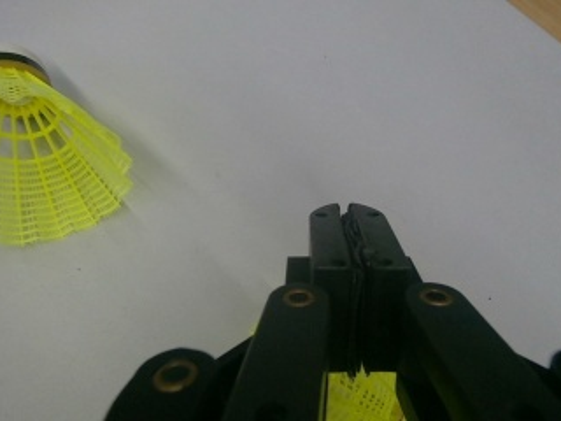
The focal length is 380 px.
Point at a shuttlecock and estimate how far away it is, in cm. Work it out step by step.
Location: (34, 162)
Opposite edges: (35, 58), (35, 241)
Apparent size = 241 − 58 = 183 px
True size ≈ 7.5 cm
Distance from the camera = focal length × true size / apparent size = 380 × 7.5 / 183 = 15.6 cm
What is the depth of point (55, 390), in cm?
13.3
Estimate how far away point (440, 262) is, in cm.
17.3
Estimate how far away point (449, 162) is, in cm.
19.4
